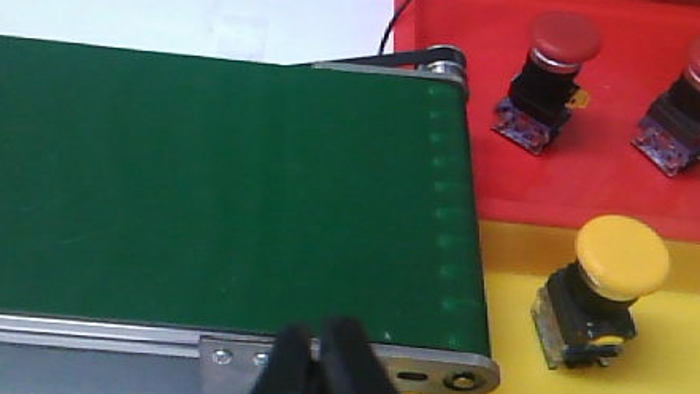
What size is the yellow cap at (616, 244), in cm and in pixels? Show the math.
Real size ≈ 3.5 cm
Edge pixels: (603, 217), (641, 294)
Size in the image = √((641 - 603)² + (294 - 217)²) = 86 px
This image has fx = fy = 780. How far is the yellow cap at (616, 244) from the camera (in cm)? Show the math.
Depth = focal length · real size / size in the image = 780 · 3.5 / 86 = 31.7 cm
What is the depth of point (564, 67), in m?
0.405
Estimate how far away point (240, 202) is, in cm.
33.1
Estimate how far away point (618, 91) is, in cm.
49.2
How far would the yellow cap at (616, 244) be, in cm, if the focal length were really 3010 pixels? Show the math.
Depth = focal length · real size / size in the image = 3010 · 3.5 / 86 = 122.5 cm
